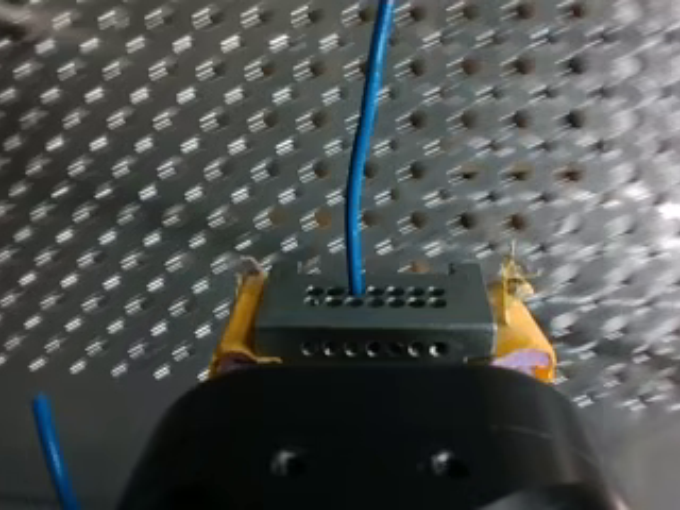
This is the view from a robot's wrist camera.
1. How far does point 341,413 lie from the point of view of this shot, in millimeters?
78 millimeters
2. How far does the connector near 370,313 lie from the point of view of this shot, in millimeters?
113 millimeters
3. Which one's further back, point 574,226 or point 71,192?
point 71,192
4. How far is the connector near 370,313 from point 287,353, in millimeters?
17 millimeters
